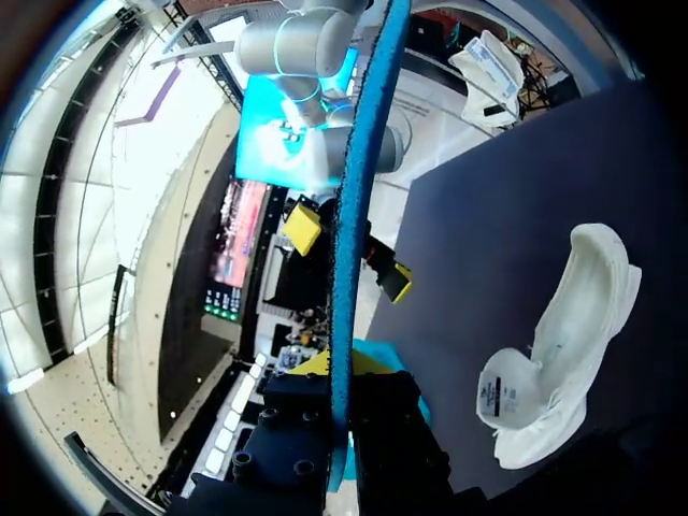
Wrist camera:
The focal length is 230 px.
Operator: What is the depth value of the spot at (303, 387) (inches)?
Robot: 3 in
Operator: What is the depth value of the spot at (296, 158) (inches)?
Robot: 54 in
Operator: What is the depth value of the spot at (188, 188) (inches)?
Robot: 172 in
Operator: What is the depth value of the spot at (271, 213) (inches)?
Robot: 238 in
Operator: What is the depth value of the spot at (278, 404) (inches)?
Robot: 3 in
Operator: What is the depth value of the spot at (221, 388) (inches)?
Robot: 215 in
